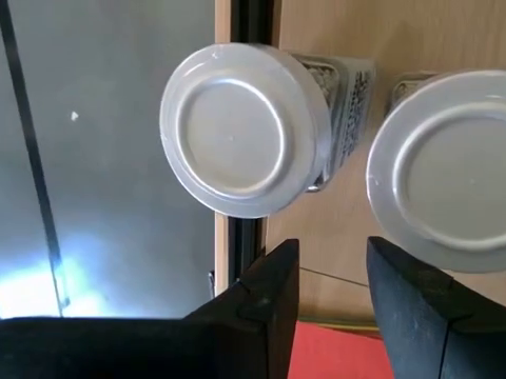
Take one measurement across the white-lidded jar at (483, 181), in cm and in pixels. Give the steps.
Real size ≈ 4.1 cm
Endpoints: (483, 71), (483, 271)
Apparent size = 271 - 71 = 200 px
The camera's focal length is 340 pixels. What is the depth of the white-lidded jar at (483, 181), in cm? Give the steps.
Depth = focal length · real size / apparent size = 340 · 4.1 / 200 = 7.0 cm
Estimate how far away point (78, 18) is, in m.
1.16
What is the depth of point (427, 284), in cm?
7.1
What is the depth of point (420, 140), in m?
0.07
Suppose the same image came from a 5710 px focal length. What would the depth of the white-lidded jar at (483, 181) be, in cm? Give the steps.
Depth = focal length · real size / apparent size = 5710 · 4.1 / 200 = 117.1 cm
